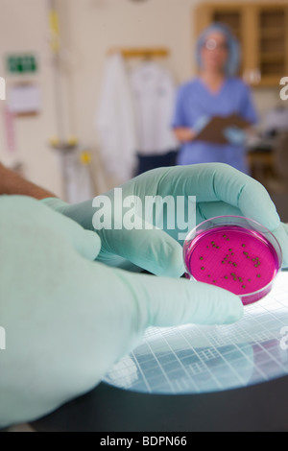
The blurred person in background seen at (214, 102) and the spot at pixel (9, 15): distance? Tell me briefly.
approx 1.71 meters
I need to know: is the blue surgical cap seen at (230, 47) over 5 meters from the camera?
No
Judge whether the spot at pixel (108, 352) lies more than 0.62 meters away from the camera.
Yes
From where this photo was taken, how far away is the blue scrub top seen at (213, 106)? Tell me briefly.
Maybe 3.53 meters.
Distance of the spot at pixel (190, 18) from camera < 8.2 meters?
Yes
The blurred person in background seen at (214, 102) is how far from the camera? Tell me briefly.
Depth: 3.54 meters.
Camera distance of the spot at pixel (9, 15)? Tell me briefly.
Roughly 4.37 meters from the viewpoint.
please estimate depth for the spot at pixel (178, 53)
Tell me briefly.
About 4.69 meters.
